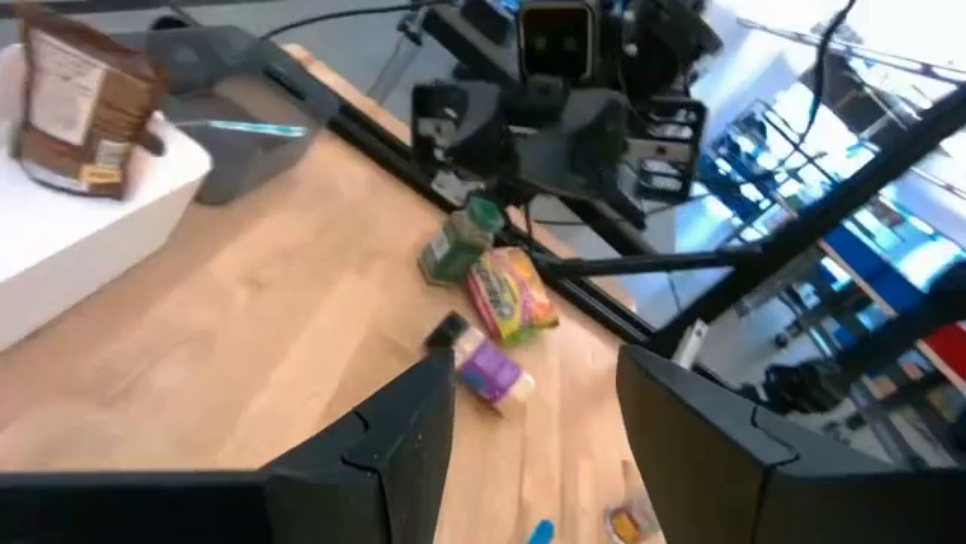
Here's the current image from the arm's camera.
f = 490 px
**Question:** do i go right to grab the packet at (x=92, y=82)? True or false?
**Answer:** false

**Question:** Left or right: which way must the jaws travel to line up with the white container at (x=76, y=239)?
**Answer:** left

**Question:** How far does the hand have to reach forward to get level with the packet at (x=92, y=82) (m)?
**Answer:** 0.242 m

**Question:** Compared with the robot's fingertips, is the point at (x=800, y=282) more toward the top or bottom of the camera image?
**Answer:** top

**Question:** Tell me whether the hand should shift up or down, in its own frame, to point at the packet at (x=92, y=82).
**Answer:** up

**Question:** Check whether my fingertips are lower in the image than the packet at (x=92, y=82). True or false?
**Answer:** true

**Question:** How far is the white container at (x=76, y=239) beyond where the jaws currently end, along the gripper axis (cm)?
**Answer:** 14.7 cm

